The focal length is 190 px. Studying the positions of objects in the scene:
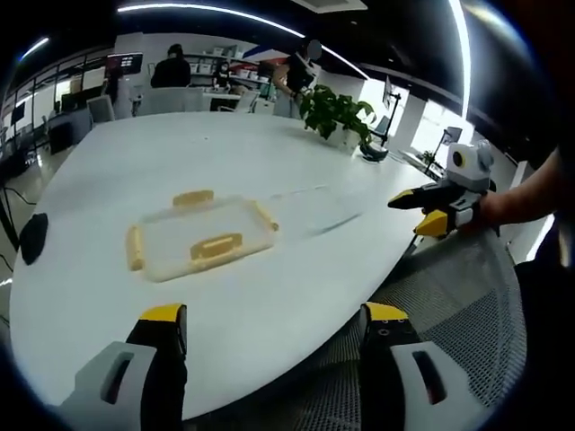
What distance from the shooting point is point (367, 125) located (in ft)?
2.473

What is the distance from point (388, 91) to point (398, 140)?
3732mm

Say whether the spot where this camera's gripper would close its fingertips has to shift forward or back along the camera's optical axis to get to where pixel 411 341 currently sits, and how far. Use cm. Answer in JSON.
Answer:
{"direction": "back", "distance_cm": 7.0}

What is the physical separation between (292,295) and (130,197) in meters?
0.291

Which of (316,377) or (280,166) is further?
(280,166)

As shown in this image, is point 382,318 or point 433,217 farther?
point 433,217

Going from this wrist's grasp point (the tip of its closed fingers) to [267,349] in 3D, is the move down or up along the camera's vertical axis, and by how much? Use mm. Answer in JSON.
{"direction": "down", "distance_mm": 67}

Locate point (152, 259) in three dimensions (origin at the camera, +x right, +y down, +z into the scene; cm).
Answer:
(-14.8, 4.8, 17.6)

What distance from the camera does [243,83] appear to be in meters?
4.177

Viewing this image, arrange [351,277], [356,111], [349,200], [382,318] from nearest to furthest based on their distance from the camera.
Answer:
[382,318] → [351,277] → [349,200] → [356,111]

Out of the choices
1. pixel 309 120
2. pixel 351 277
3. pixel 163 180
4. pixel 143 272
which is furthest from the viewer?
pixel 309 120

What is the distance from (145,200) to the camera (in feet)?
0.811

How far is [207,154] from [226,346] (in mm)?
424

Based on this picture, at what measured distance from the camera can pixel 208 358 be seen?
119 mm

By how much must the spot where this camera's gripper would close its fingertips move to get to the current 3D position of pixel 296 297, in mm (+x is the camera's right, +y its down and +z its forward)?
(17, 36, 69)

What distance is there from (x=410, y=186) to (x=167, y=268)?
3.127ft

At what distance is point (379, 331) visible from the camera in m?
0.069

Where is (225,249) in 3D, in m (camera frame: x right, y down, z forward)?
(-0.061, 0.034, 0.198)

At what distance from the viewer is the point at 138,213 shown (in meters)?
0.223

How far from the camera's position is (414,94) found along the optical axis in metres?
3.712

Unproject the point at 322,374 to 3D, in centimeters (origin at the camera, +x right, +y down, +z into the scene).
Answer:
(3.6, 14.4, 12.7)

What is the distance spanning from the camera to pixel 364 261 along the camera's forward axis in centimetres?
26.7

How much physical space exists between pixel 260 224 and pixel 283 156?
1.081 ft

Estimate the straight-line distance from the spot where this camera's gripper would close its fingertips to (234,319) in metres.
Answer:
0.069

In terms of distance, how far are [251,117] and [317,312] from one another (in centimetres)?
110.3

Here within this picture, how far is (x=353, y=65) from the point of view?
4262mm

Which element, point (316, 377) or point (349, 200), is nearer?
point (316, 377)
